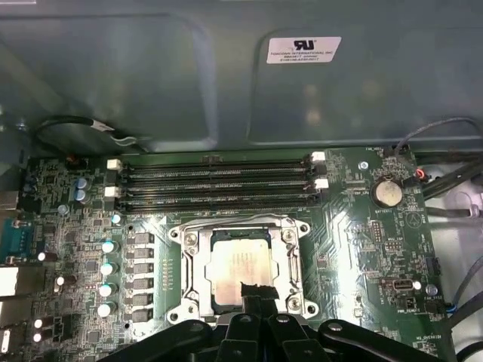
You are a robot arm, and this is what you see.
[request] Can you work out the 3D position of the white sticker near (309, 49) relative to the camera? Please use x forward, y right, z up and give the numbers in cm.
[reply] (13.1, 3.1, 6.0)
